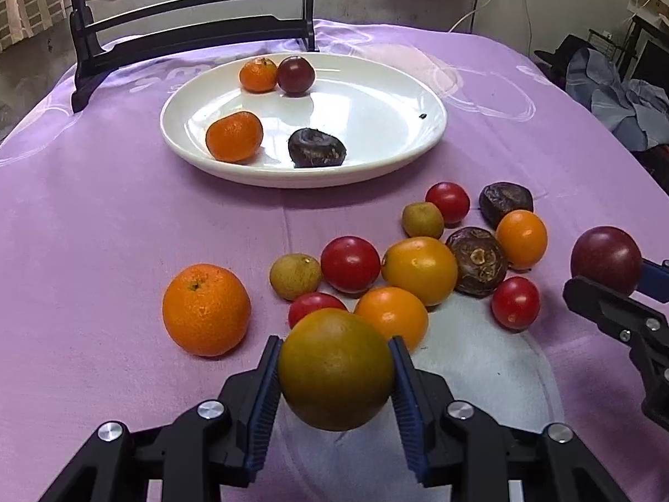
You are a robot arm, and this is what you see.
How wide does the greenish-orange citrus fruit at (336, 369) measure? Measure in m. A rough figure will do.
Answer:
0.04 meters
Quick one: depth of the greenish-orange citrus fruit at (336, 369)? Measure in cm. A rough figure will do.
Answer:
9 centimeters
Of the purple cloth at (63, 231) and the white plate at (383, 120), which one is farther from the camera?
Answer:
the white plate
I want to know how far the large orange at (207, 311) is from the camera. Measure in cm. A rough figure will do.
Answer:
14 centimeters
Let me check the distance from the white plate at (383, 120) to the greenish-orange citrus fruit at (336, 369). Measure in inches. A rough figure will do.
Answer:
11 inches
